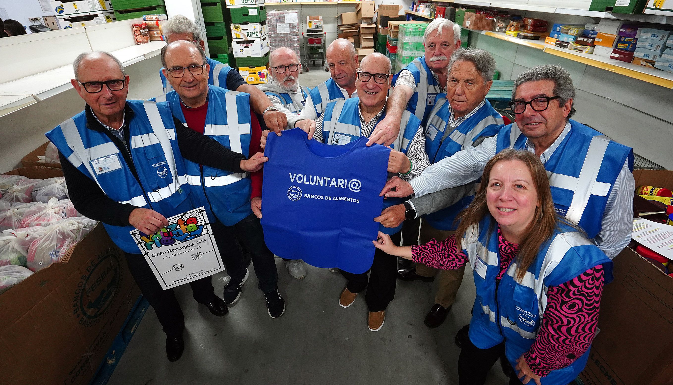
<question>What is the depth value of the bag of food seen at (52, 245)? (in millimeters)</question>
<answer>Around 1608 millimeters.</answer>
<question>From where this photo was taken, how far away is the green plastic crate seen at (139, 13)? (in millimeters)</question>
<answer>3997 millimeters, roughly.</answer>
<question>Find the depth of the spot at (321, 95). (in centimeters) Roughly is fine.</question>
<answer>Somewhere near 207 centimeters.</answer>
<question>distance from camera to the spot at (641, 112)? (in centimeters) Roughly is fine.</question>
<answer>The camera is 216 centimeters from the spot at (641, 112).</answer>
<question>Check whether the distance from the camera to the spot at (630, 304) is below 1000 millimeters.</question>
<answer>No</answer>
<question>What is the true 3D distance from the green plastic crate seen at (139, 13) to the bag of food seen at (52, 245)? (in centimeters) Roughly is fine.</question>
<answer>My estimate is 338 centimeters.</answer>
